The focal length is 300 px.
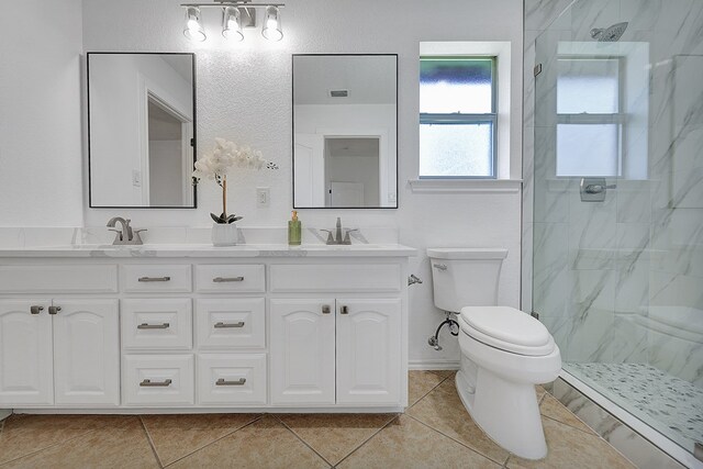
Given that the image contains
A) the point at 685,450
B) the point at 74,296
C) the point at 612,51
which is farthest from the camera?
the point at 612,51

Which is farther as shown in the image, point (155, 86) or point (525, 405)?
point (155, 86)

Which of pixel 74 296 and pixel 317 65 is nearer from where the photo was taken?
pixel 74 296

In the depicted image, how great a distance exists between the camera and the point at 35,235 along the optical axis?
1.46m

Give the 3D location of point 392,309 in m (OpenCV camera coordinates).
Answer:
(0.18, 0.33, 1.29)

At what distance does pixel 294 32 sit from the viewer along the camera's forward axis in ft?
5.65

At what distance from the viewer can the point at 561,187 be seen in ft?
5.50

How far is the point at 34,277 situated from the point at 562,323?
102 inches

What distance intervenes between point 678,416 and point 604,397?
8.7 inches

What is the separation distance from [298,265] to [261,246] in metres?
0.44

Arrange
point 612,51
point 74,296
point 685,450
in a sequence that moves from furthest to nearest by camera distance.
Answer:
point 612,51 → point 74,296 → point 685,450

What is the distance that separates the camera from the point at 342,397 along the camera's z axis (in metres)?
1.28

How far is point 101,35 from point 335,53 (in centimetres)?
134

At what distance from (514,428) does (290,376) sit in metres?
0.93

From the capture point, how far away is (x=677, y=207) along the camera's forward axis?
138cm

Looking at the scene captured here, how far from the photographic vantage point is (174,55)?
1696 mm

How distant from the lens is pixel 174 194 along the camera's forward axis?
1.71 m

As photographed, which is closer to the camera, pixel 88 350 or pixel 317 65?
pixel 88 350

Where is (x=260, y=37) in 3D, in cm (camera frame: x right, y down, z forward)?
(-52, -114, 171)

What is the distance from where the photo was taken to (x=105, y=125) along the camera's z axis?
1687 millimetres

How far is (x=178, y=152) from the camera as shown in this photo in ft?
5.57

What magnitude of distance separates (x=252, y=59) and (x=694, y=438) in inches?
102

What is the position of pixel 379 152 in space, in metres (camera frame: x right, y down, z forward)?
(0.16, -0.48, 1.72)
